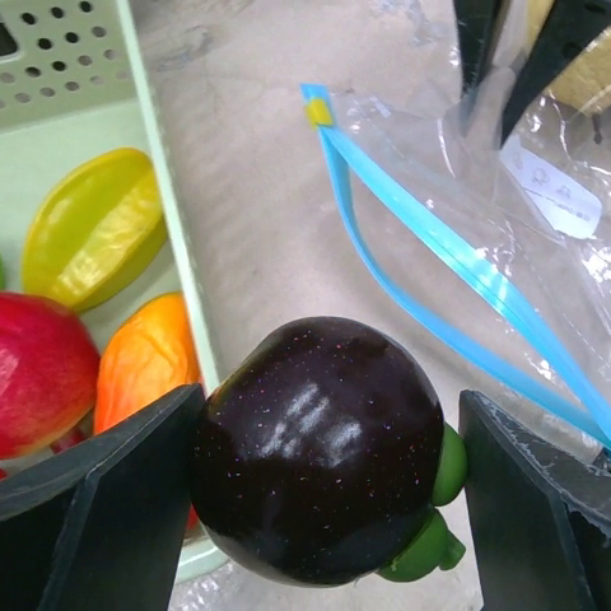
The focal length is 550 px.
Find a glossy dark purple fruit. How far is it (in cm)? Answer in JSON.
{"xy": [316, 446], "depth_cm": 11.3}
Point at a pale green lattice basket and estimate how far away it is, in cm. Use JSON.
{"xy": [181, 253], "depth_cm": 22.7}
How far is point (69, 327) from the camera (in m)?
0.25
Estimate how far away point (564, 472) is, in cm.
8.7
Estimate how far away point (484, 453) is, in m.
0.11
